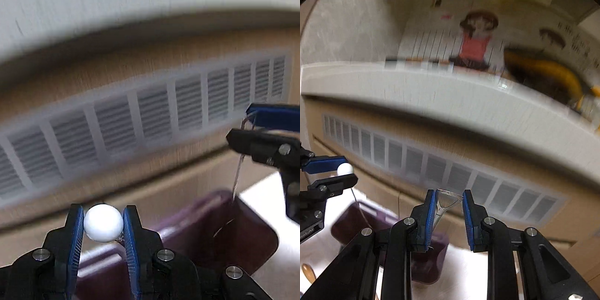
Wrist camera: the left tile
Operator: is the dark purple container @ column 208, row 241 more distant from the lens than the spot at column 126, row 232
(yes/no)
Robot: Yes
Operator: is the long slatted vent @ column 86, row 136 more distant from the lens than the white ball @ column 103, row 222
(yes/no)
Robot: Yes
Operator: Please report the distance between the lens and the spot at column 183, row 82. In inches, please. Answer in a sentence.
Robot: From the lens, the spot at column 183, row 82 is about 8.0 inches away.
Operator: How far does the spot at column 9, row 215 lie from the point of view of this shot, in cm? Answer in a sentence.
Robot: From the lens, the spot at column 9, row 215 is about 19.6 centimeters away.
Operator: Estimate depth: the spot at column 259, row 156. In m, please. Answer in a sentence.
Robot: From the lens, the spot at column 259, row 156 is about 0.116 meters away.
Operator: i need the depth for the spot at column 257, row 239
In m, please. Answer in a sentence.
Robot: The spot at column 257, row 239 is at a depth of 0.192 meters.
